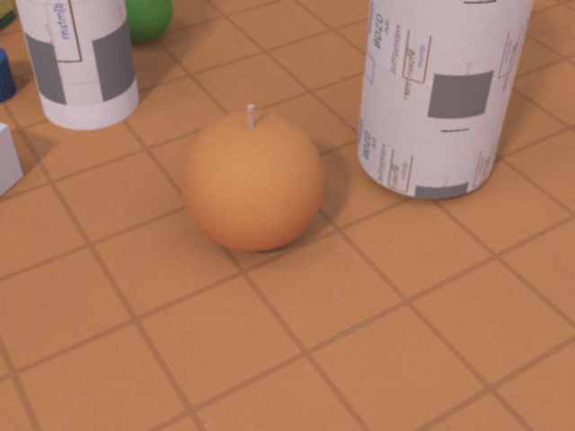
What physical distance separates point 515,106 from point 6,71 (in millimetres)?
272

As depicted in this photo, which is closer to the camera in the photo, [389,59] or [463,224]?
[389,59]

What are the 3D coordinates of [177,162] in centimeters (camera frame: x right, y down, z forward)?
(-5.4, -2.6, 37.5)

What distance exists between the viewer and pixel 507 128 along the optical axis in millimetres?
398

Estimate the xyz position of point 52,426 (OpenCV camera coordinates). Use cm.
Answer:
(-8.2, 7.4, 26.8)

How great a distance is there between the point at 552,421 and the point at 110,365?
6.39 inches

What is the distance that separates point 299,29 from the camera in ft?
1.545

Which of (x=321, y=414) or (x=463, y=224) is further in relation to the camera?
(x=463, y=224)

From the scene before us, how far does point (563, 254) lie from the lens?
33.2cm

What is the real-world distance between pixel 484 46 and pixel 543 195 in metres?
0.096

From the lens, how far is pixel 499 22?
0.291 meters

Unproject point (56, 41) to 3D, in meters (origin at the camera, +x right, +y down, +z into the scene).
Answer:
(-0.109, -0.082, 0.359)

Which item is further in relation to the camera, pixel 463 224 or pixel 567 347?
pixel 463 224

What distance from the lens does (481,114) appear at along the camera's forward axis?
0.321m

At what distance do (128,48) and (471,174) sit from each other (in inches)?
7.12

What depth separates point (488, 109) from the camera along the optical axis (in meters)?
0.321

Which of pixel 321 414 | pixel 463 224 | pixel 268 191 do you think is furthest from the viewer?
pixel 463 224

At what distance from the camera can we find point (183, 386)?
0.921 ft

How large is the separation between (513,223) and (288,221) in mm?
110

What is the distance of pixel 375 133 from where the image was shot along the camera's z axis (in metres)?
0.342

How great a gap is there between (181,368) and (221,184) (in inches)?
2.81

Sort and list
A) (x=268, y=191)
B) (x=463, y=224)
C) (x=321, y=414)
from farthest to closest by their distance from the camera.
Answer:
(x=463, y=224) > (x=268, y=191) > (x=321, y=414)

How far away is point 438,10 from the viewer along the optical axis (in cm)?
28.6
